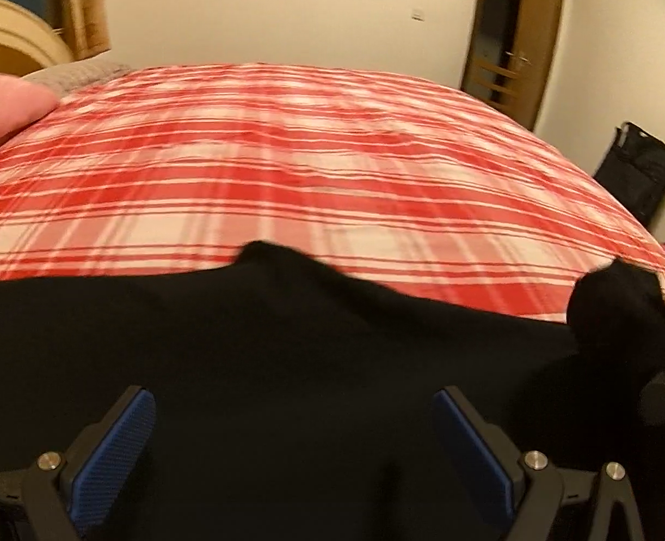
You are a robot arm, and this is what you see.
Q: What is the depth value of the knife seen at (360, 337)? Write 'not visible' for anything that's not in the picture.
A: not visible
Q: does the point at (283, 47) sit closer to the lens than the plaid bedspread seen at (301, 152) does
Reply YES or NO. Write 'not visible' for anything that's not in the picture.
A: NO
Q: If I'm looking through this camera, how far away is the point at (483, 40)?
A: About 189 cm
Q: How far does the point at (416, 159) lie from the point of view of this shot?
A: About 42 cm
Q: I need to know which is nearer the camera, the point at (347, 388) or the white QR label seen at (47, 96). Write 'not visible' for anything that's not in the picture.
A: not visible
